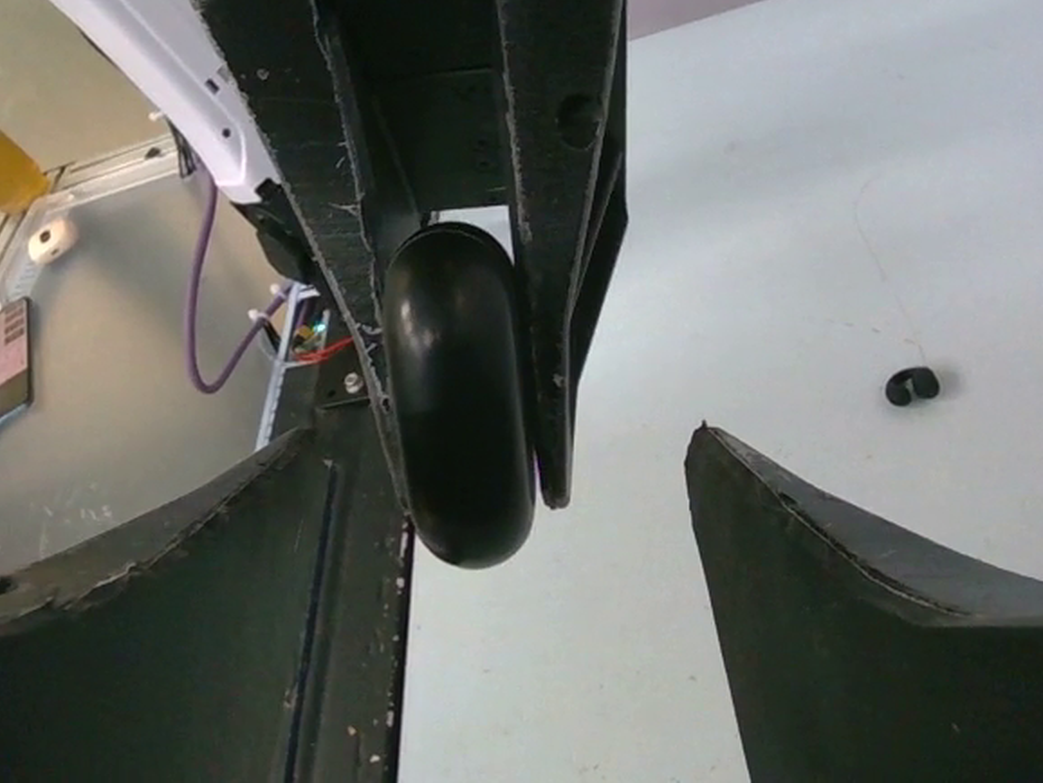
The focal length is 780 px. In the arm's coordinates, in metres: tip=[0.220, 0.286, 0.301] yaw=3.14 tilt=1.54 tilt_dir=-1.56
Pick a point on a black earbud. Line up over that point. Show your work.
Black earbud: at (913, 385)
Where the gripper would land: (505, 442)
Gap right in the picture ≈ 0.144 m
Gap up in the picture ≈ 0.166 m
Picture right, in the arm's axes = (cos(yaw), sin(yaw)) = (cos(3.14), sin(3.14)) = (-1.000, 0.002)
Picture up, in the arm's axes = (-sin(yaw), cos(yaw)) = (-0.002, -1.000)
Move = gap right × picture right + gap up × picture up = 0.144 × (-1.000, 0.002) + 0.166 × (-0.002, -1.000) = (-0.144, -0.166) m
New position = tip + move = (0.220, 0.286) + (-0.144, -0.166) = (0.076, 0.120) m
Length of the move = √((-0.144)² + (-0.166)²) = 0.220 m
Lined up before moving (within 0.02 m)? 0.220 ≥ 0.02, so no
